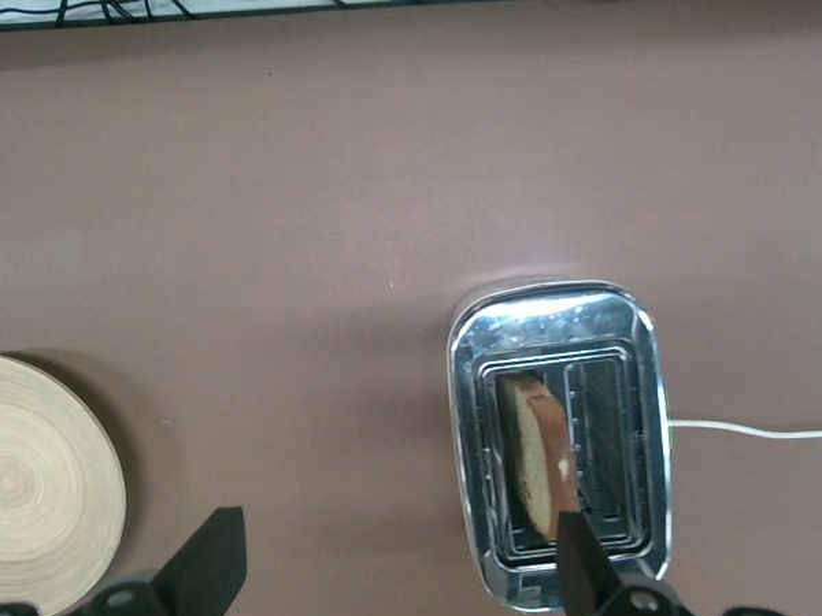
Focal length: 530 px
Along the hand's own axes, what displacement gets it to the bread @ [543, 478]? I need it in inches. right by 3.1, down by 2.4, forward by 7.1
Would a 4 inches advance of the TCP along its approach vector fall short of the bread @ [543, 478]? Yes.
